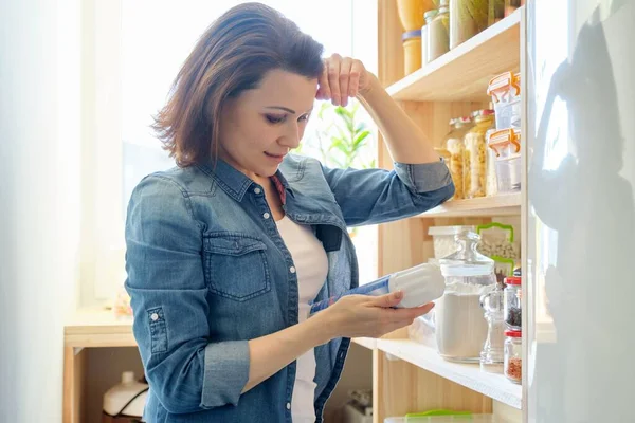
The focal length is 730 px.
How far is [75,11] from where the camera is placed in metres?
2.35

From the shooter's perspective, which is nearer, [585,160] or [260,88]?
[585,160]

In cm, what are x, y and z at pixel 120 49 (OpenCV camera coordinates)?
(-67, -55, 248)

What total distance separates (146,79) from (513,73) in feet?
5.27

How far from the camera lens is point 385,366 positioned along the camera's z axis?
1.67 meters

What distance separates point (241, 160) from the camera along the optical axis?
45.1 inches

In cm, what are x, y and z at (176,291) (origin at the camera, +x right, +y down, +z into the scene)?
(-20, 11, 101)

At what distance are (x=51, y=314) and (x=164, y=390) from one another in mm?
815

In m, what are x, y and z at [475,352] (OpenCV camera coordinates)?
(0.30, 0.26, 1.37)

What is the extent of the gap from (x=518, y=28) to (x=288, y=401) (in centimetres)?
68

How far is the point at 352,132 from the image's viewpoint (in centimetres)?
250

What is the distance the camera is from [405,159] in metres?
1.30

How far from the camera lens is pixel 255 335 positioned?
3.53 feet

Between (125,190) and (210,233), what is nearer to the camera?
(210,233)

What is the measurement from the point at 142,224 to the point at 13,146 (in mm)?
396

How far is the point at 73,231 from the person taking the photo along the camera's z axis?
2.23 meters

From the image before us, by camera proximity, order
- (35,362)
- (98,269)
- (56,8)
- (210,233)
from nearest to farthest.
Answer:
(210,233) < (35,362) < (56,8) < (98,269)

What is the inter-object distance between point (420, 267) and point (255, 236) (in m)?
0.25

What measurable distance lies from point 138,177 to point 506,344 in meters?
1.64

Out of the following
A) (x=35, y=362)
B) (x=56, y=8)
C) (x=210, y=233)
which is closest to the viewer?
(x=210, y=233)

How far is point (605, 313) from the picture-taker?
0.66m

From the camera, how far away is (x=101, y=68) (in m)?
2.47

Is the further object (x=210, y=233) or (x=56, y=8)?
(x=56, y=8)
